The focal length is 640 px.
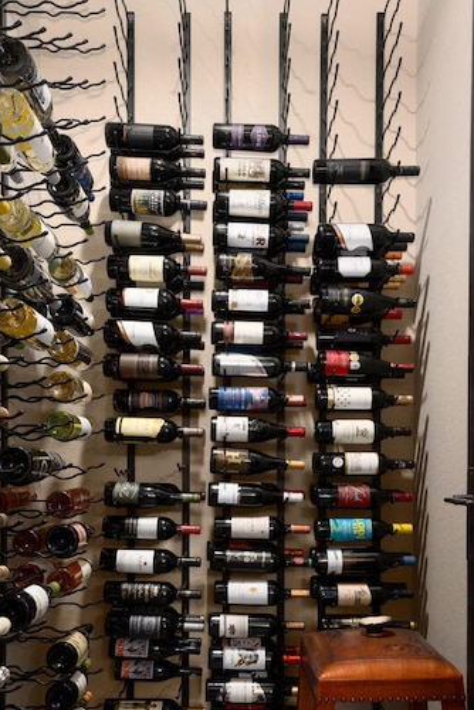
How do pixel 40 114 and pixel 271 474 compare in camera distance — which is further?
pixel 271 474

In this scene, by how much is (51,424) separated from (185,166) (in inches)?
38.8

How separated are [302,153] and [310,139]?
13 centimetres

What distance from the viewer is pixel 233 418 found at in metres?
1.98

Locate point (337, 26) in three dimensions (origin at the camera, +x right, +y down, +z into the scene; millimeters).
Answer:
(339, -1086, 2410)

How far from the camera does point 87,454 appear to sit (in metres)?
2.14

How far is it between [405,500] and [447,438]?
0.84 ft

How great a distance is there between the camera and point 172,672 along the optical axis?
1.86 meters

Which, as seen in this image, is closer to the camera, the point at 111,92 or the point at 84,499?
the point at 84,499

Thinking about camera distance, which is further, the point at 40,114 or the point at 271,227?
the point at 271,227

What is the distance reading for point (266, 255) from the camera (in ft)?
6.97

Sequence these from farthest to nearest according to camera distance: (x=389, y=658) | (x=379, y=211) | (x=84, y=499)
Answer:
(x=379, y=211), (x=84, y=499), (x=389, y=658)

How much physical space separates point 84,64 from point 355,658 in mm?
2097

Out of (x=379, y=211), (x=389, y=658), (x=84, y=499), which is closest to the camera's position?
(x=389, y=658)

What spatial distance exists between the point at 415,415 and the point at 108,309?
1.08 m

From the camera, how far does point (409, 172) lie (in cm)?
218

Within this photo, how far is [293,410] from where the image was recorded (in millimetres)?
2176

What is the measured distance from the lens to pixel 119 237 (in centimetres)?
211

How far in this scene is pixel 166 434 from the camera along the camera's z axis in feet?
6.56

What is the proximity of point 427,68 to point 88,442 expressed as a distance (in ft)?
5.41

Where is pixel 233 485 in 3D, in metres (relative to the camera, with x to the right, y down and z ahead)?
(-0.01, 0.41, 1.97)

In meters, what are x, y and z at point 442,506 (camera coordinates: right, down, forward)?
(0.62, 0.46, 1.86)

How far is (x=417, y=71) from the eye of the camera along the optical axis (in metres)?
2.39
